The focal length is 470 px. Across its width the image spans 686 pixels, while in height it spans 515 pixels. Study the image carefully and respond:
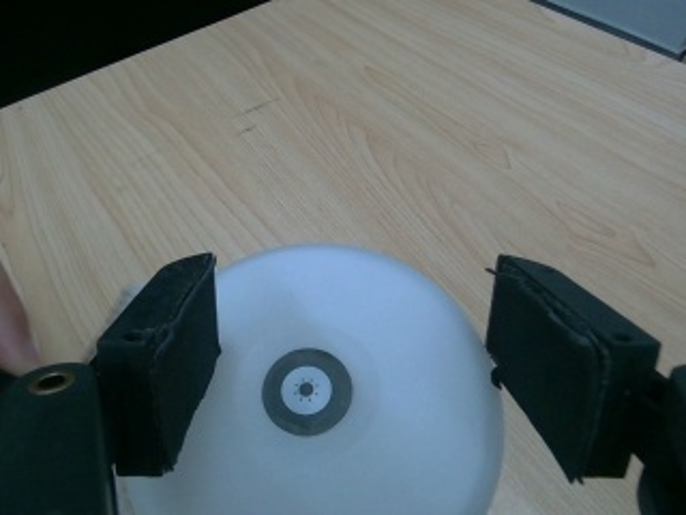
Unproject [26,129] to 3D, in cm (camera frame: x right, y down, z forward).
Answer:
(-25.5, -10.3, 35.7)

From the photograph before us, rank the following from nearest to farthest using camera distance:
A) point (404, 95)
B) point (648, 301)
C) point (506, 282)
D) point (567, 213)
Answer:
1. point (506, 282)
2. point (648, 301)
3. point (567, 213)
4. point (404, 95)

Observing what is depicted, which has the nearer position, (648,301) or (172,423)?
(172,423)

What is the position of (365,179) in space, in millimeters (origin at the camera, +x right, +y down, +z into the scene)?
(14, -51, 306)

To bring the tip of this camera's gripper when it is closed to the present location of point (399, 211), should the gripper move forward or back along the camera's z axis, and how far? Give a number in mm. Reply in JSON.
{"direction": "forward", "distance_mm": 175}

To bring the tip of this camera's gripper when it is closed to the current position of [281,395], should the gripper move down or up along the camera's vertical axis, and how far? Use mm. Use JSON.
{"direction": "down", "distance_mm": 18}

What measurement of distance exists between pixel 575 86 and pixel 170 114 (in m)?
0.309

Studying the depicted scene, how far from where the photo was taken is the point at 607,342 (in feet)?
0.229

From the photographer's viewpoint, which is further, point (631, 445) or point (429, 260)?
point (429, 260)

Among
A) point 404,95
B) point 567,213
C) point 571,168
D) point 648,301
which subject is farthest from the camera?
point 404,95

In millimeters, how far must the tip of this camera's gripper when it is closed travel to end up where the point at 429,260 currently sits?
158

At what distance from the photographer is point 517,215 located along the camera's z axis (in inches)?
11.09

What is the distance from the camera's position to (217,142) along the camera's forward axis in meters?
0.335

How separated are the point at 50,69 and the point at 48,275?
36.0cm

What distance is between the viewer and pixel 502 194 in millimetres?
293

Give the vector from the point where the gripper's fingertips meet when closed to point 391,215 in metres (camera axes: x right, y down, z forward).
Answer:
(0.027, -0.034, 0.173)

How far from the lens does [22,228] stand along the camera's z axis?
0.291 metres

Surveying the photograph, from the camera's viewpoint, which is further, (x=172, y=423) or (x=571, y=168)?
(x=571, y=168)

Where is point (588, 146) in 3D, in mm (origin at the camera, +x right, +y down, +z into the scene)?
(160, -72, 315)

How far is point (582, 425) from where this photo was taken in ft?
0.241

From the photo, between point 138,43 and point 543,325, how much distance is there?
57.9cm

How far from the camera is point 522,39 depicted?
1.307 ft

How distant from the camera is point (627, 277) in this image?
25.3 cm

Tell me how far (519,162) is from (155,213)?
0.785 feet

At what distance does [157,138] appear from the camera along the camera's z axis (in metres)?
0.342

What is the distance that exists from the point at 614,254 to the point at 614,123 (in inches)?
4.64

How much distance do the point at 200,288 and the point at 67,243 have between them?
0.248m
